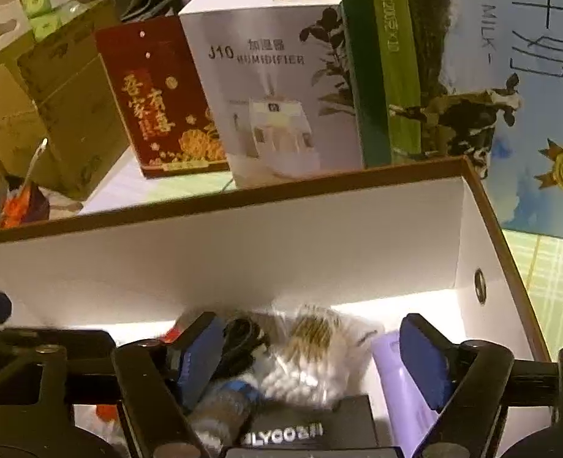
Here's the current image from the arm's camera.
please estimate depth for pixel x=386, y=135
[millimeters] No need to be exact. Number only.
=> 318
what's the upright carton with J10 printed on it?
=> It's the box for a humidifier, going by the printing and picture on it.
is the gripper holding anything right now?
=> No, its fingers are spread apart with nothing clearly gripped between them.
In the actual world, the black box @ x=312, y=426 is how far from the spot @ x=502, y=46 in millimeters? No need to be exact. Number only.
=> 236
quick q: pixel x=256, y=217 under 100 mm from the cam?
=> No.
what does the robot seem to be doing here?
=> It looks like it's reaching into a white-walled box of mixed small items, likely to pick one out or put one in.
Could you estimate how far pixel x=283, y=238 is from the camera in millimeters? No need to be exact. Number only.
=> 269
